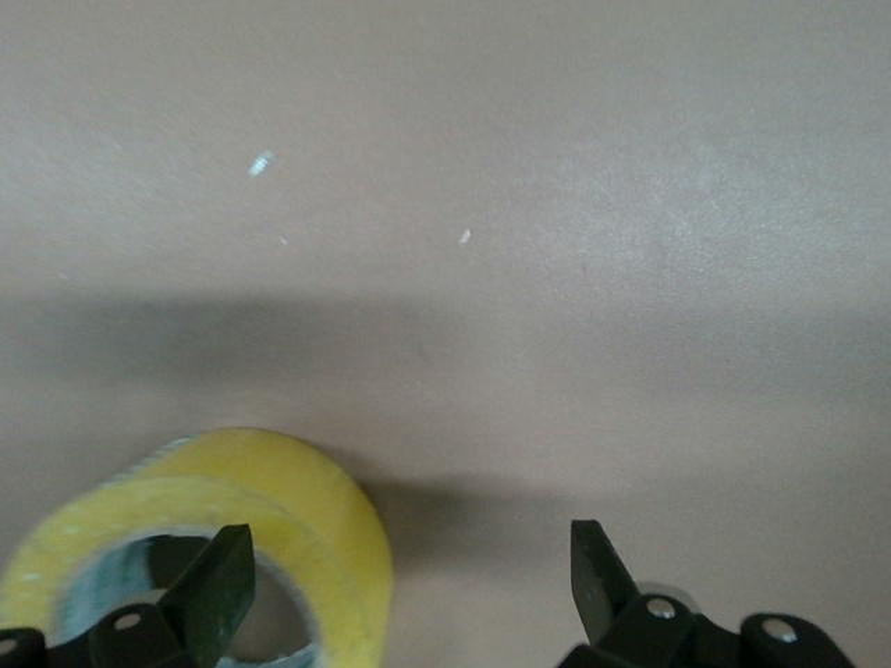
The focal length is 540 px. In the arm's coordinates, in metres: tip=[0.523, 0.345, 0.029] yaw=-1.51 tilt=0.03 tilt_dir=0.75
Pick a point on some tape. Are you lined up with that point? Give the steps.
Tape: at (316, 529)
Spot straight below the gripper: (419, 495)
Gap right in the image: about -0.028 m
Gap up in the image: about 0.006 m (measured in the arm's xy plane; from this camera angle, the point appears below the landing spot)
Image right, in the arm's axes = (cos(yaw), sin(yaw)) = (cos(-1.51), sin(-1.51)) = (0.061, -0.998)
Image up, in the arm's axes = (-sin(yaw), cos(yaw)) = (0.998, 0.061)
Move = gap right * image right + gap up * image up = -0.028 * (0.061, -0.998) + 0.006 * (0.998, 0.061) = (0.004, 0.028) m
New position = tip + move = (0.523, 0.345) + (0.004, 0.028) = (0.527, 0.373) m
Length of the move = sqrt(0.004^2 + 0.028^2) = 0.028 m
Lined up (within 0.02 m)? 0.028 >= 0.02, so no
